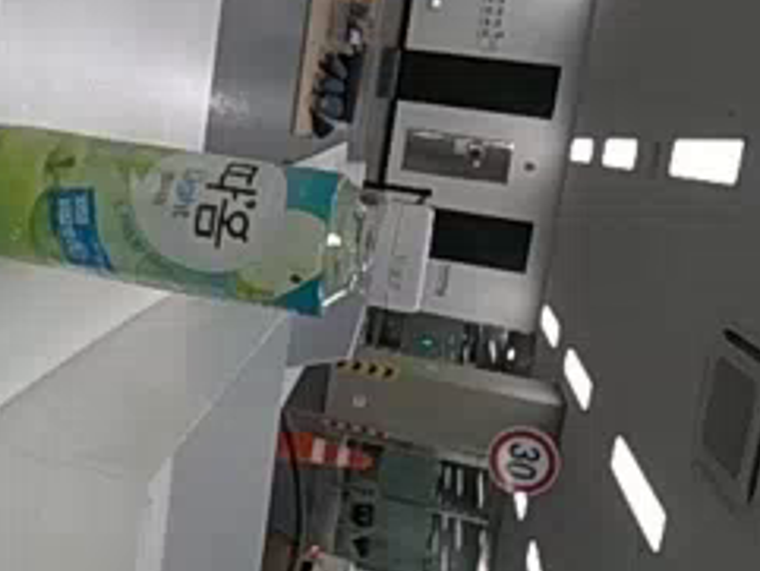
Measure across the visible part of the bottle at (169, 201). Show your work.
Actual span ≈ 5.1 cm
Edges: (155, 285), (178, 151)
Span in pixels = sqrt((178 - 155)^2 + (285 - 151)^2) = 136 px
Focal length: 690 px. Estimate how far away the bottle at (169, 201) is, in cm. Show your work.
Distance from the camera = focal length * actual span / span in pixels = 690 * 5.1 / 136 = 25.9 cm
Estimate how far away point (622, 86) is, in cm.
783.4
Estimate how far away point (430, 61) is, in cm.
1109.3
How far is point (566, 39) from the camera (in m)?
10.480
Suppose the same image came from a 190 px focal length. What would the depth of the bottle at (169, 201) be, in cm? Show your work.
Distance from the camera = focal length * actual span / span in pixels = 190 * 5.1 / 136 = 7.1 cm
